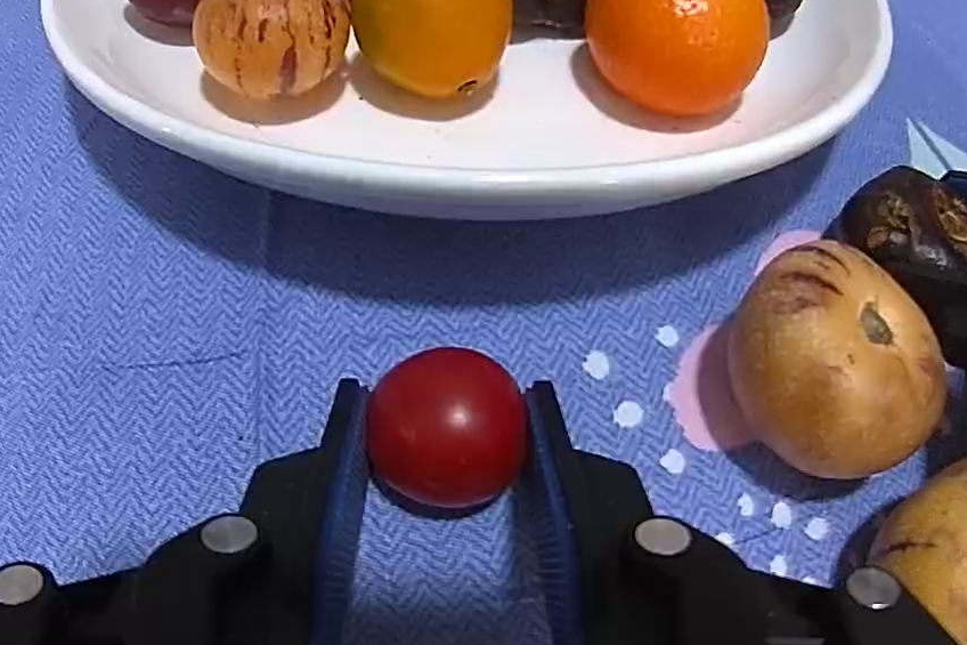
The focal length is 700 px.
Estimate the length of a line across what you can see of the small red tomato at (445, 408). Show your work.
Actual size ≈ 2.8 cm
Endpoints: (445, 347), (445, 513)
Size in the image = 513 − 347 = 166 px
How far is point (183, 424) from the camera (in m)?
0.125
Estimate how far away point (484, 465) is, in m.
0.106
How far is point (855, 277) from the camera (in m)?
0.113
